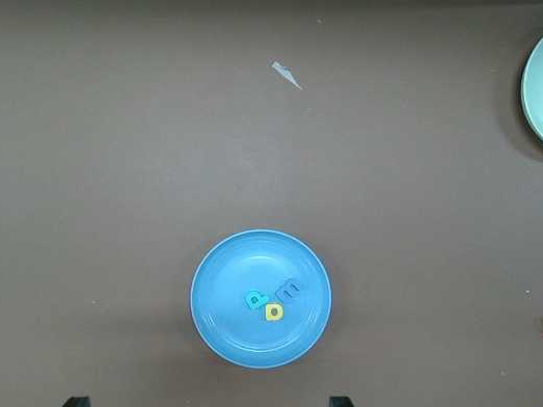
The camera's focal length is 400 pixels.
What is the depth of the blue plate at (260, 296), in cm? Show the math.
Physical size ≈ 19.6 cm
Edge pixels: (261, 229), (261, 368)
Apparent size = 368 - 229 = 139 px
Depth = focal length × physical size / apparent size = 400 × 19.6 / 139 = 56.4 cm
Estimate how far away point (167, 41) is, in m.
0.562
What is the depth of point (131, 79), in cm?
56.5
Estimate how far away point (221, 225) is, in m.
0.581
